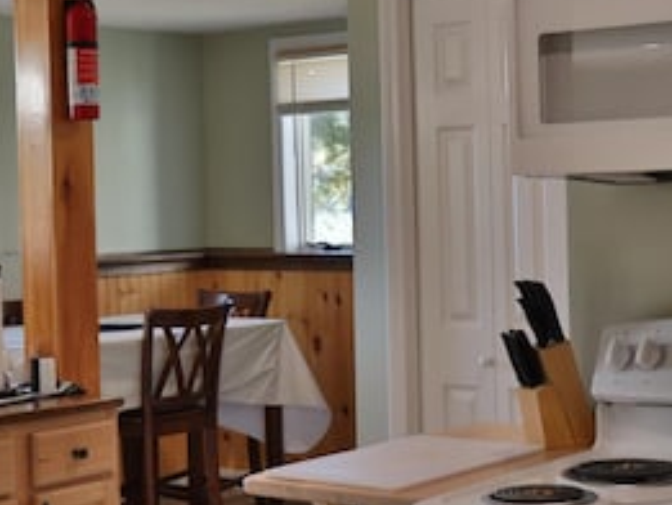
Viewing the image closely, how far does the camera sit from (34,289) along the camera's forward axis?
12.7ft

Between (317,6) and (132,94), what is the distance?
1225 millimetres

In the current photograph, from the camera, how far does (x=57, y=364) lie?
12.6ft

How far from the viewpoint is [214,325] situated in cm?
557

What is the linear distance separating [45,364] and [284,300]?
3454 mm

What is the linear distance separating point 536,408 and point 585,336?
285 mm

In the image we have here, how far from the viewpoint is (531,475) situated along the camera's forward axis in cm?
240

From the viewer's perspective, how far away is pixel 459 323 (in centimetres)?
434

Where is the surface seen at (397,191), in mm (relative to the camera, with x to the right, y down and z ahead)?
(187, -182, 4401)

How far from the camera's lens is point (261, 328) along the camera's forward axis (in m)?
6.00

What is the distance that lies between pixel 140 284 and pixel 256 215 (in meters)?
0.66

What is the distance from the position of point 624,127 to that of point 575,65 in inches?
6.0

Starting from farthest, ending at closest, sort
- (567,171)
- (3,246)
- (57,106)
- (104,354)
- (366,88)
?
(3,246), (104,354), (366,88), (57,106), (567,171)

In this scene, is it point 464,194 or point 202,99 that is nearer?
point 464,194

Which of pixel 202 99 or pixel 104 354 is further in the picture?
pixel 202 99

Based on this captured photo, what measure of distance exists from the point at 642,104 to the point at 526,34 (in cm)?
25

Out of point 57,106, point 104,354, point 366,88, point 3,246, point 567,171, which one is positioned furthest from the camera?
point 3,246

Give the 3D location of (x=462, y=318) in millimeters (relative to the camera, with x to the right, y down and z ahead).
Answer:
(376, 196, 4341)

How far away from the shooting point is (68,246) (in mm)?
3843

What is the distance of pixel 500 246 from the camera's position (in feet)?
14.0

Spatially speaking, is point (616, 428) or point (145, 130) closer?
point (616, 428)

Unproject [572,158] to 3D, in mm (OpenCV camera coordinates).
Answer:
(405, -162, 2474)

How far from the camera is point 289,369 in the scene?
604 centimetres
